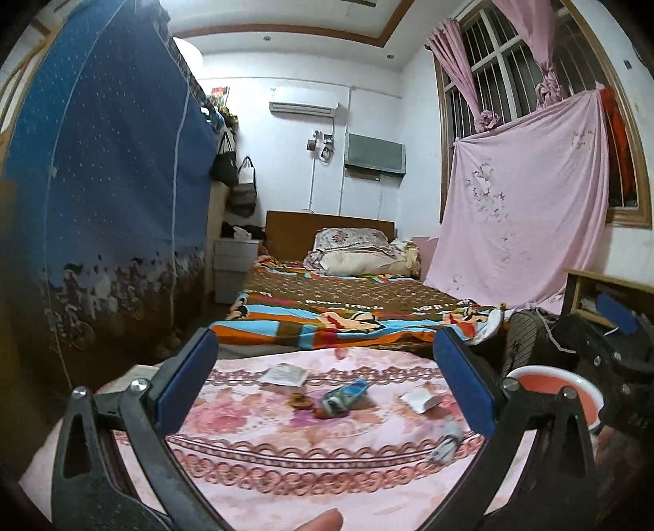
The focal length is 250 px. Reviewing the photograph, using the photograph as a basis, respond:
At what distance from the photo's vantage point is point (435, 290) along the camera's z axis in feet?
5.489

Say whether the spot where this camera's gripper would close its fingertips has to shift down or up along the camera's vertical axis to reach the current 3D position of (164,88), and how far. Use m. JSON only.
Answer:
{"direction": "up", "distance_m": 0.807}

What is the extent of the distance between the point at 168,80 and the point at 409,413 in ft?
4.614

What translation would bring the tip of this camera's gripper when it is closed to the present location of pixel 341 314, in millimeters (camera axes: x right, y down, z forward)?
(81, 202, 946)

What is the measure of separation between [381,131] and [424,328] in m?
2.663

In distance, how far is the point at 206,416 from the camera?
0.784ft

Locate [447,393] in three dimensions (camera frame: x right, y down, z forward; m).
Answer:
(0.180, 0.192, 0.292)

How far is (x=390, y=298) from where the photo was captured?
1449mm

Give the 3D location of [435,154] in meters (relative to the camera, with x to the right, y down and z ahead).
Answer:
(1.068, -1.009, 2.066)

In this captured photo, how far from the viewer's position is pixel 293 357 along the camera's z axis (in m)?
0.394

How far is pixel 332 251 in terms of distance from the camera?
2.271 metres

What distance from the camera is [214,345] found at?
10.1 centimetres

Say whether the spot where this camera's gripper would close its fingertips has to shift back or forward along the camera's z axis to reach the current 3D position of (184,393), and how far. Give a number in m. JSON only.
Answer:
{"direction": "back", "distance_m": 0.061}

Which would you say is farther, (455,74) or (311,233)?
(311,233)

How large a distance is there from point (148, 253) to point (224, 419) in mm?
934

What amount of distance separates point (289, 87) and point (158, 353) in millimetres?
2875

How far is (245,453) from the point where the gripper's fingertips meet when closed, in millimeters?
174

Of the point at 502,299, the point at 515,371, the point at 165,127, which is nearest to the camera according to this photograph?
the point at 515,371

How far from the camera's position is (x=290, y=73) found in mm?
2486

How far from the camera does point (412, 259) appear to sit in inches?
89.89

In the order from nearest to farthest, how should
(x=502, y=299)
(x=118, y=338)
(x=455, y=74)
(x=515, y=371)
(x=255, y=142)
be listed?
(x=515, y=371)
(x=118, y=338)
(x=502, y=299)
(x=455, y=74)
(x=255, y=142)

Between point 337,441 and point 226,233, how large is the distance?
94.09 inches

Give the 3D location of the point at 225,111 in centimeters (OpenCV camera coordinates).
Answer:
(-98.5, -151.2, 208.7)

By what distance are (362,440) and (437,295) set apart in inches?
59.18

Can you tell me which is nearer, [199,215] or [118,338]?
[118,338]

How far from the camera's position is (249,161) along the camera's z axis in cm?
255.4

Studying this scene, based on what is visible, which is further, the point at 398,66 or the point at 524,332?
the point at 398,66
